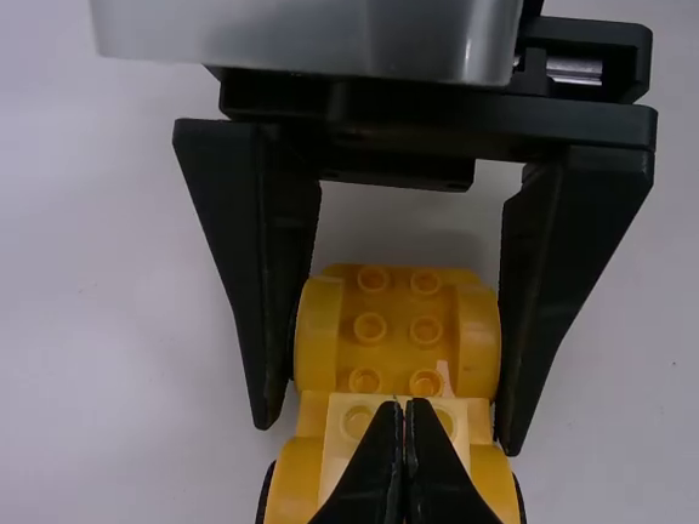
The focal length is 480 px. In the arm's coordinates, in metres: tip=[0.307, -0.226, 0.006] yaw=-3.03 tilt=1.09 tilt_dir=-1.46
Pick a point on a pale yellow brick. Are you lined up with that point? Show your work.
Pale yellow brick: pixel (353, 427)
Going straight down, the gripper lands at: (401, 476)
Gap right in the picture ≈ -0.010 m
Gap up in the picture ≈ 0.002 m
Picture right, in the arm's axes = (cos(yaw), sin(yaw)) = (cos(-3.03), sin(-3.03)) = (-0.994, -0.111)
Picture up, in the arm's axes = (-sin(yaw), cos(yaw)) = (0.111, -0.994)
Move = gap right · picture right + gap up · picture up = -0.010 · (-0.994, -0.111) + 0.002 · (0.111, -0.994) = (0.010, -0.001) m
Goal = tip + move = (0.307, -0.226) + (0.010, -0.001) = (0.317, -0.227) m
Distance to move = √(0.010² + (-0.001)²) = 0.010 m
Lined up (within 0.02 m)? 0.010 < 0.02, so yes
